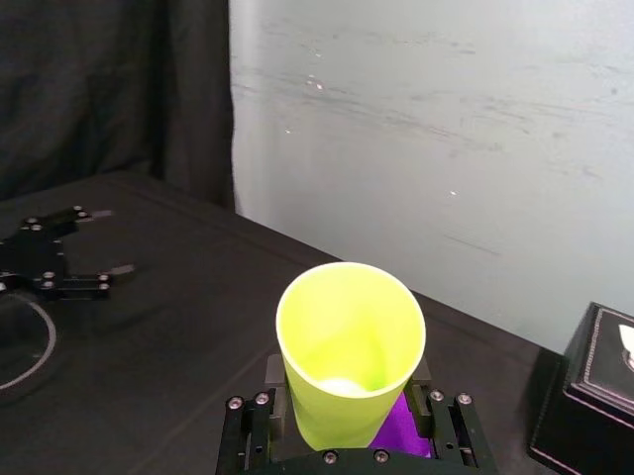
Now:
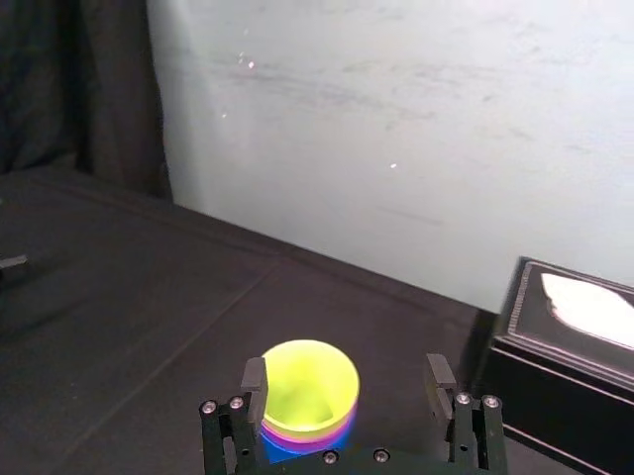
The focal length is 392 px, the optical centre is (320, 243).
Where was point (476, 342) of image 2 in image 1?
[540, 382]
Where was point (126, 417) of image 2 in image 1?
[209, 419]
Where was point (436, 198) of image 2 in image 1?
[494, 228]
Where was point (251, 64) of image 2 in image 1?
[319, 86]
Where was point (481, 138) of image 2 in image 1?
[548, 173]
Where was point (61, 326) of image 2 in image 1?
[148, 327]
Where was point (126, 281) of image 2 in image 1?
[202, 289]
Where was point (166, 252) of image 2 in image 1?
[237, 264]
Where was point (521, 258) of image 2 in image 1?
[592, 304]
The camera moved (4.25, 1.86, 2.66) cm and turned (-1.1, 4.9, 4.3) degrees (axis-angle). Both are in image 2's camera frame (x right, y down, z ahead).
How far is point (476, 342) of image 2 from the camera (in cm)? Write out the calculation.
Match in image 1: (540, 382)
Lens distortion: small
With the camera's turn undone = (540, 382) rotated by (1.1, -4.9, -4.3) degrees = (506, 353)
Shift in x = 506 - 476 = 30 px
Pixels from centre = 506 - 320 = 186 px
Depth = (focal length * move right - pixels from centre * move ahead) / shift = (392 * 4.25 - 186 * 2.66) / 30 = (1666 - 494.76) / 30 = 1171.24 / 30 = 39.0 cm
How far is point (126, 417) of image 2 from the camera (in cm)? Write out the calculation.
Match in image 1: (209, 419)
Lens distortion: small
With the camera's turn undone = (209, 419) rotated by (1.1, -4.9, -4.3) degrees = (187, 424)
Shift in x = 187 - 126 = 61 px
Pixels from centre = 187 - 320 = -133 px
Depth = (focal length * move right - pixels from centre * move ahead) / shift = (392 * 4.25 - (-133) * 2.66) / 61 = (1666 - (-353.78)) / 61 = 2019.78 / 61 = 33.1 cm
